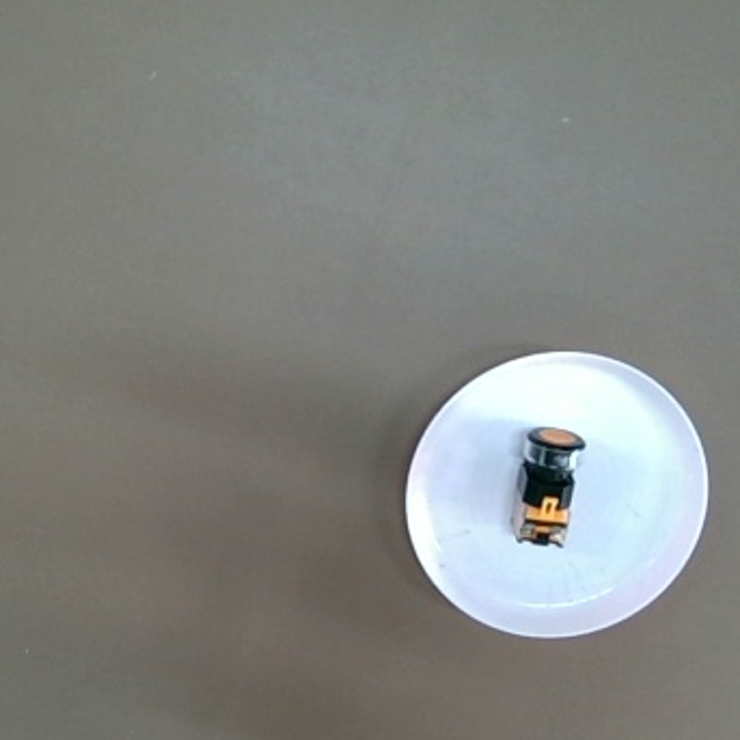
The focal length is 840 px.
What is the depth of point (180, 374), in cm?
53.2
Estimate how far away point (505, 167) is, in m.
0.487
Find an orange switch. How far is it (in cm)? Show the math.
Pixel: (553, 484)
Edges: (535, 541), (558, 427)
Apparent size = √((558 - 535)² + (541 - 427)²) = 116 px
True size ≈ 7.0 cm
Distance = focal length × true size / apparent size = 840 × 7.0 / 116 = 50.7 cm
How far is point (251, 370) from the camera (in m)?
0.528
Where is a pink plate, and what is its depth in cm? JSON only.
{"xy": [639, 568], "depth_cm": 54.0}
